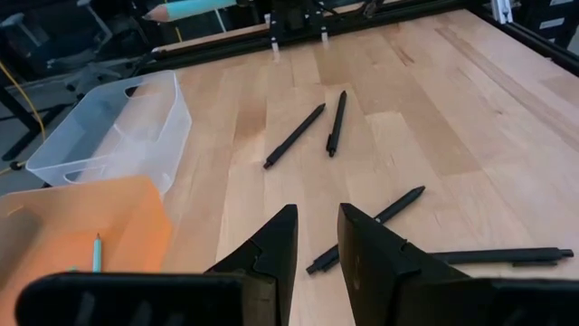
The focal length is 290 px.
Operator: Along the direction of approach, how far does the black pens at (294, 136) lie ahead of the tips (metres)?
Robot: 0.283 m.
Operator: how far left or right do the fingers have to go to be in line with the black pens at (294, 136)
Give it in metres.
Robot: 0.008 m to the left.
